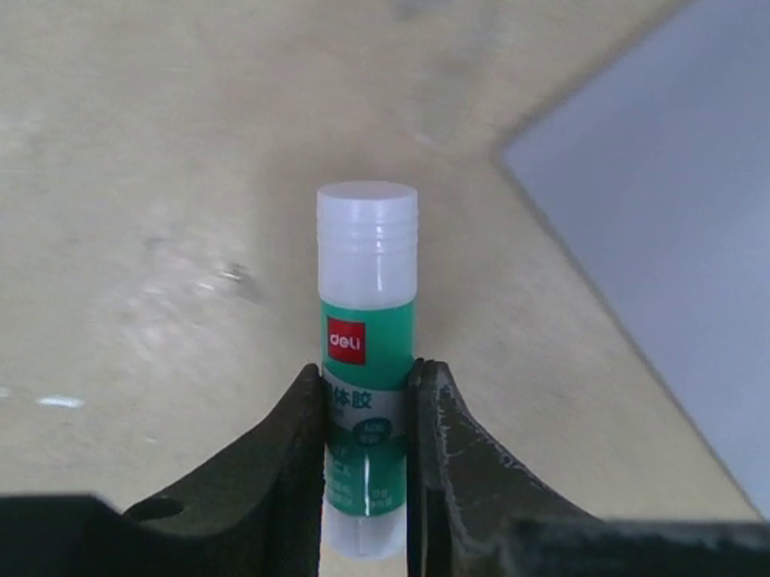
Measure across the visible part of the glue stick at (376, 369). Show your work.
Real span ≈ 1.7 cm
Endpoints: (323, 369), (409, 369)
Span in the image = 409 − 323 = 86 px
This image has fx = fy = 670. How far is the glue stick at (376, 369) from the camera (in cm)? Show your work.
Distance from the camera = focal length × real span / span in the image = 670 × 1.7 / 86 = 13.2 cm
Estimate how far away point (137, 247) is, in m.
0.15
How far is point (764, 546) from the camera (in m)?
0.03
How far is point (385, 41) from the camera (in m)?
0.14
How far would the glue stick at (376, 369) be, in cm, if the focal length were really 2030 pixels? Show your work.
Distance from the camera = focal length × real span / span in the image = 2030 × 1.7 / 86 = 40.1 cm
